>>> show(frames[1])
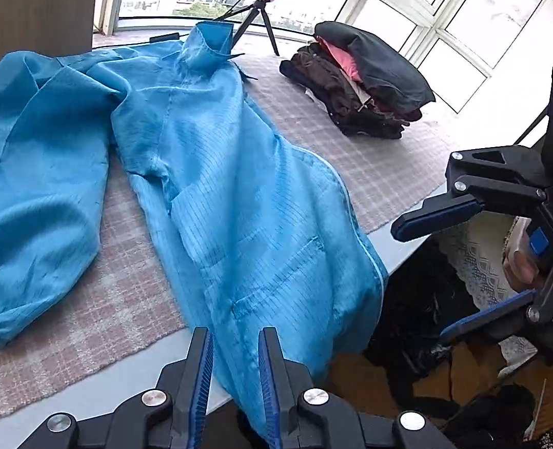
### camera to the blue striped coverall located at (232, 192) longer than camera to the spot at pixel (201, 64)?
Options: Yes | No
No

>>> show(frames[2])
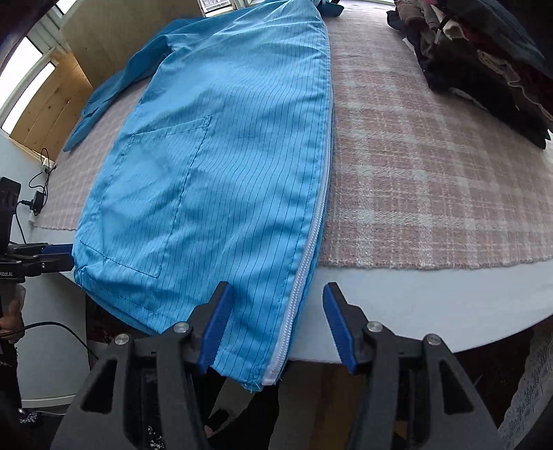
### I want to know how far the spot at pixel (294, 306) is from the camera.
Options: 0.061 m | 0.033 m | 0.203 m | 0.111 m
0.111 m

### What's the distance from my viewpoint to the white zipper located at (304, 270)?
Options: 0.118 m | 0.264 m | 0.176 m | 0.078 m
0.118 m

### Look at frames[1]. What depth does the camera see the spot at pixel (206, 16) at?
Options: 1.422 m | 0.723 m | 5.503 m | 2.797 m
0.723 m

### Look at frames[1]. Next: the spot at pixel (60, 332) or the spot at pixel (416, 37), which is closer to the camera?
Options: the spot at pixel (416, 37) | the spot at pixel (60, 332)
the spot at pixel (60, 332)

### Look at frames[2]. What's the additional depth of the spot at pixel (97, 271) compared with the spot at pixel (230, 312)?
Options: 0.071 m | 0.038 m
0.038 m

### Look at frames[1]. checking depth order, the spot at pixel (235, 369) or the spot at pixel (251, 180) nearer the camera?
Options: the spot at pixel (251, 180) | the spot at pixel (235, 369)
the spot at pixel (235, 369)

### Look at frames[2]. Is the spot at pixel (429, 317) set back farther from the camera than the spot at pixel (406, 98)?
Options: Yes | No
No

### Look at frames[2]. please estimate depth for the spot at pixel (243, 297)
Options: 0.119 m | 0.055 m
0.119 m

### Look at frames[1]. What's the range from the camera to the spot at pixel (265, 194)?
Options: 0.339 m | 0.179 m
0.339 m

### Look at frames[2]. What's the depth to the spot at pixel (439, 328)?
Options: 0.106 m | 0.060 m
0.106 m

